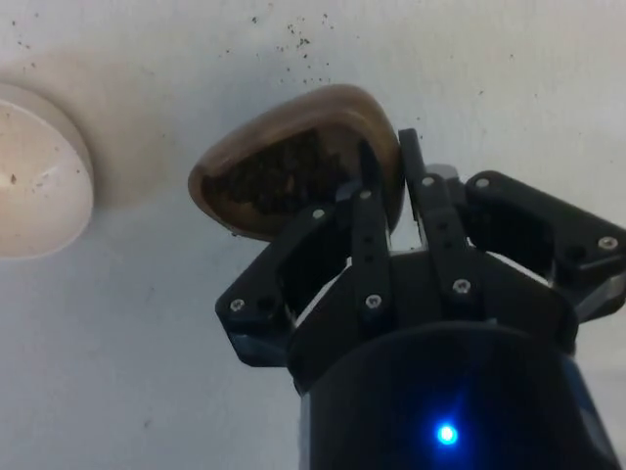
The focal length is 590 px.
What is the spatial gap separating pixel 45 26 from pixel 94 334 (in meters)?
0.270

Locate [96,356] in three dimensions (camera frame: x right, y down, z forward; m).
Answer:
(-0.199, 0.101, 0.546)

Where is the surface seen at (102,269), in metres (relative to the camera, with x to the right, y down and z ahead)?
(-0.171, 0.019, 0.481)

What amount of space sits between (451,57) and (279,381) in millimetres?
345

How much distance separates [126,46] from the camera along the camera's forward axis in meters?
0.369

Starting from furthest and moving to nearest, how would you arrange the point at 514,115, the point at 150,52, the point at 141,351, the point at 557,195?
the point at 141,351, the point at 557,195, the point at 514,115, the point at 150,52

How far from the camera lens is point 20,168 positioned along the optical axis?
1.351 ft

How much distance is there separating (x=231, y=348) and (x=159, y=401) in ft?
0.346

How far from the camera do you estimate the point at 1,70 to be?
0.374 metres

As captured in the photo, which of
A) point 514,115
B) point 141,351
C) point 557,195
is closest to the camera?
point 514,115

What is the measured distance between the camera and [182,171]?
1.402 feet

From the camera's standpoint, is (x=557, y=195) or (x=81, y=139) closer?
(x=81, y=139)

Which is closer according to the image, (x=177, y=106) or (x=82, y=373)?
(x=177, y=106)

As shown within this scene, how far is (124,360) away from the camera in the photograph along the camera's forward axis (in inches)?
21.70

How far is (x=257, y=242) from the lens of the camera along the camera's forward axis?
0.470 metres

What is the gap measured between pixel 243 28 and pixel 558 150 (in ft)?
0.789

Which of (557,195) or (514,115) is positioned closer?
(514,115)

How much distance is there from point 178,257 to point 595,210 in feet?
1.090

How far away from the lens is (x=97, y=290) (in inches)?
19.46

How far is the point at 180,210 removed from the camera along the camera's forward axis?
0.449 metres

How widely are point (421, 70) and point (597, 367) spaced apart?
37.7 cm

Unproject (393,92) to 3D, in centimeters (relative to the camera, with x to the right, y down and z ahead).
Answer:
(5.3, -10.2, 39.8)

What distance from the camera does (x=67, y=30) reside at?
14.21 inches
